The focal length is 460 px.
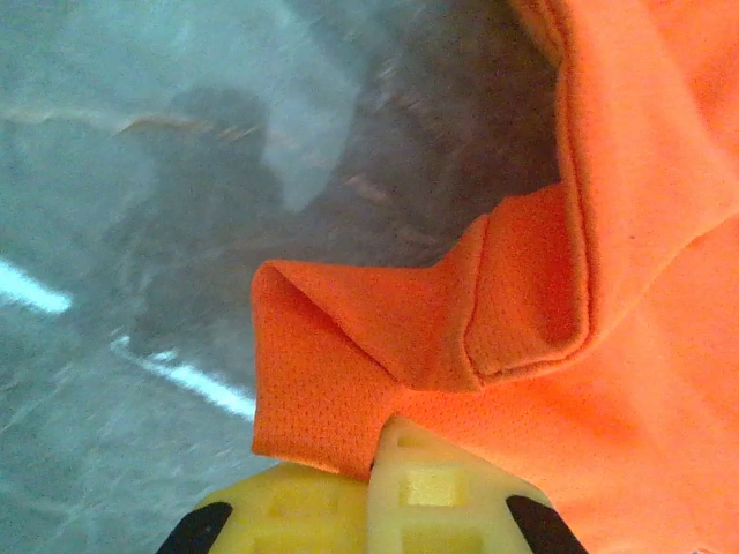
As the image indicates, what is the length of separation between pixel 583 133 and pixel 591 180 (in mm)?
10

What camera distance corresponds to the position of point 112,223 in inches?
4.50

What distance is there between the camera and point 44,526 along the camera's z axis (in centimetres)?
13.0

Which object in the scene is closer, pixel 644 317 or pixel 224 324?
pixel 224 324

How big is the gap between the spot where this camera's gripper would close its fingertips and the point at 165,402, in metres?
0.070

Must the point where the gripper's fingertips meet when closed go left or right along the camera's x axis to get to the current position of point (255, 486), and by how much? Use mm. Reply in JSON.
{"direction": "left", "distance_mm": 17}

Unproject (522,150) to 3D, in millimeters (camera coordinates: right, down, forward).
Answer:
(51, -41, 145)

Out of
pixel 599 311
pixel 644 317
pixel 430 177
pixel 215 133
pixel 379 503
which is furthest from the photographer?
pixel 644 317

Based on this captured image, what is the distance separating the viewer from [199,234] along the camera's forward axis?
12.2 centimetres

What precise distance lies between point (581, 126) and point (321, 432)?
0.261 ft

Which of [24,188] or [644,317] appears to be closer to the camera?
[24,188]

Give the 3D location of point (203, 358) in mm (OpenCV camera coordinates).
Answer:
(-46, 23, 131)

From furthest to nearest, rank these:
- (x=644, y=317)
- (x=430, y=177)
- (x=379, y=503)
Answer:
(x=644, y=317) → (x=430, y=177) → (x=379, y=503)

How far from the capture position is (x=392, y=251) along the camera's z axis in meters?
0.140

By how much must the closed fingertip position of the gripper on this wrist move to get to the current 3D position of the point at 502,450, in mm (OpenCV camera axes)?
(38, 13, 32)

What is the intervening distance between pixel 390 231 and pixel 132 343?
0.263 ft

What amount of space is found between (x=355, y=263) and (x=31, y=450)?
0.339ft

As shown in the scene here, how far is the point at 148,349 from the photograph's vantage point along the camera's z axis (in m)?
0.126

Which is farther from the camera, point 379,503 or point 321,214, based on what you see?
point 321,214

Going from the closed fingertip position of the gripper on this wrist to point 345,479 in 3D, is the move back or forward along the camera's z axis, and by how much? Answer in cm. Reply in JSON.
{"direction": "back", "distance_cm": 2.3}

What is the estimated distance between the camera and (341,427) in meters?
0.080

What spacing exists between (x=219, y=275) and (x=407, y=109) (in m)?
0.071

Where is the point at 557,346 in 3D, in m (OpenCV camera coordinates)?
(0.037, 0.013, 0.087)

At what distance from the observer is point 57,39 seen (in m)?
0.101

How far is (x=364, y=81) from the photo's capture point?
0.124m

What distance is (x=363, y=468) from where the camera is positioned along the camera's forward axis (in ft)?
0.238
